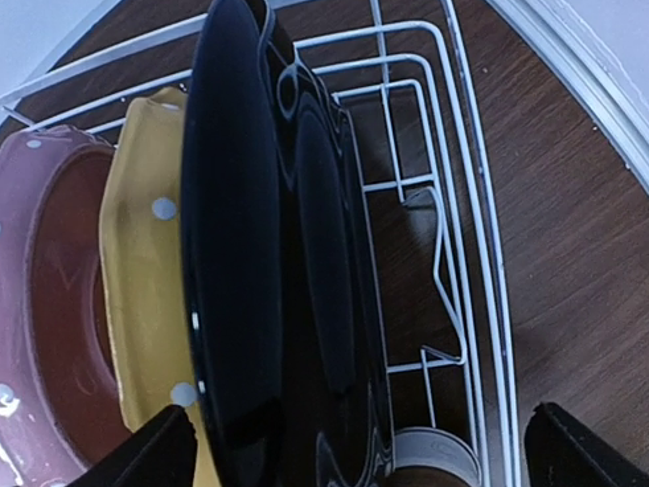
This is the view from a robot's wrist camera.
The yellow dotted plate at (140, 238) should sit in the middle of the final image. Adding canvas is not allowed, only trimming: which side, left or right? right
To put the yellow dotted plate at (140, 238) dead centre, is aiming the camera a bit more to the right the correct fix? no
